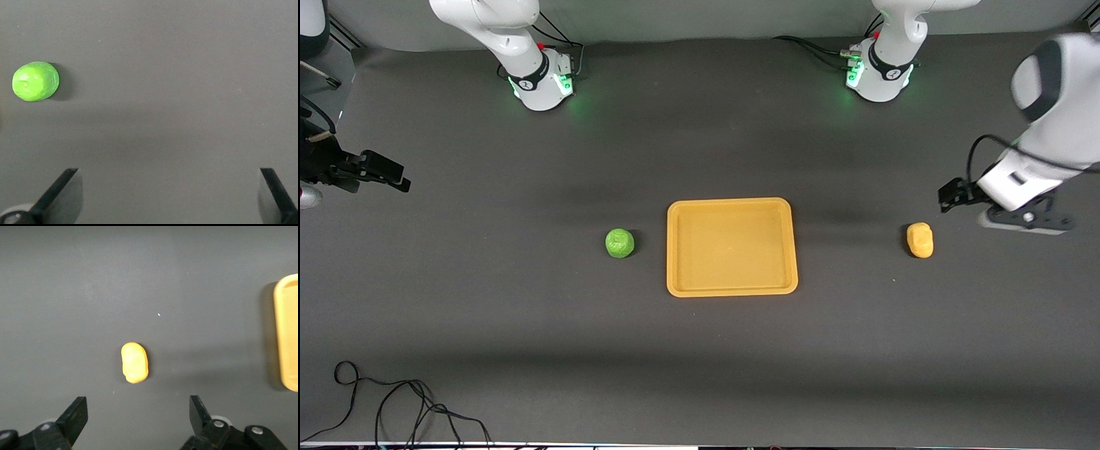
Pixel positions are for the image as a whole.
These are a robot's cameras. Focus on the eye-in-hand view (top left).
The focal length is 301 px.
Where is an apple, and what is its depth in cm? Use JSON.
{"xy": [35, 81], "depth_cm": 53.7}
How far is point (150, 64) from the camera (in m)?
0.597
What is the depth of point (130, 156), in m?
0.631
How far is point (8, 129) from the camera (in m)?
0.630
